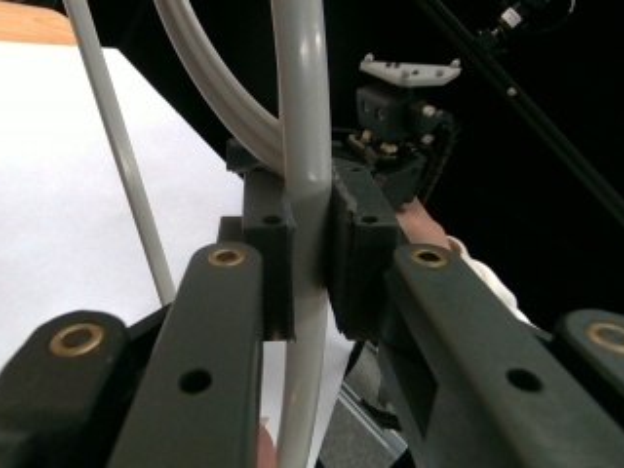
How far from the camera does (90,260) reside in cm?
32.2

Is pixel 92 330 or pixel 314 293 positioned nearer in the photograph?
pixel 92 330

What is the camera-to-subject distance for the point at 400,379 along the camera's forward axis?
7.9 cm

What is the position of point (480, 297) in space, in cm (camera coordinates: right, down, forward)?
(2.7, 1.0, 7.1)

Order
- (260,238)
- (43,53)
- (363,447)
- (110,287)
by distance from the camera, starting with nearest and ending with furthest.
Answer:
(260,238), (110,287), (43,53), (363,447)

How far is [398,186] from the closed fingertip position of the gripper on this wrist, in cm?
18.9

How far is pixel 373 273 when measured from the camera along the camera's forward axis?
89 mm

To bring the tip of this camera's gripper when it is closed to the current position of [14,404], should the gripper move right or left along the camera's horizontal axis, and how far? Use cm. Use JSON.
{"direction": "left", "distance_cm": 3.2}

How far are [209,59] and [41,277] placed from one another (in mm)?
251

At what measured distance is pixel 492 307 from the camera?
6.9 cm

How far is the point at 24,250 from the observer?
28.7cm

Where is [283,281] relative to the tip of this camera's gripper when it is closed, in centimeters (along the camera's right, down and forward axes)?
(-0.2, 1.5, -1.8)

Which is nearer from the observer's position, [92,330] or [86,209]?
[92,330]

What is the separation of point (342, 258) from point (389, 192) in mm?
194

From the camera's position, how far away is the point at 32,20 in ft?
1.68

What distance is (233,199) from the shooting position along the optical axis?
54.3 centimetres

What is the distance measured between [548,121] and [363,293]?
1.19 metres

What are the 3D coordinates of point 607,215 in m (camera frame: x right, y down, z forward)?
(0.751, -0.047, 1.134)

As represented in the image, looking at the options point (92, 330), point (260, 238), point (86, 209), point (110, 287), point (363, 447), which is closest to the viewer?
point (92, 330)

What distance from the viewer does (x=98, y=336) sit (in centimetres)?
6.0

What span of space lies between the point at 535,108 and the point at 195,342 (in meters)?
1.21

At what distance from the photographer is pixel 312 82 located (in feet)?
0.31

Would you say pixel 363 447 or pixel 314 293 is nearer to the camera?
pixel 314 293

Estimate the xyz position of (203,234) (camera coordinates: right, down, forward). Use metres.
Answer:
(-0.117, 0.001, 0.450)

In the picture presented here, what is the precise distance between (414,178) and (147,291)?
23.0cm

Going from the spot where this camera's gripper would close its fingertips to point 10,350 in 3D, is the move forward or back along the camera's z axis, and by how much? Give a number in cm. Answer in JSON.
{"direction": "forward", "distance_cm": 13.2}

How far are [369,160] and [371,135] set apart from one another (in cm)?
2.2
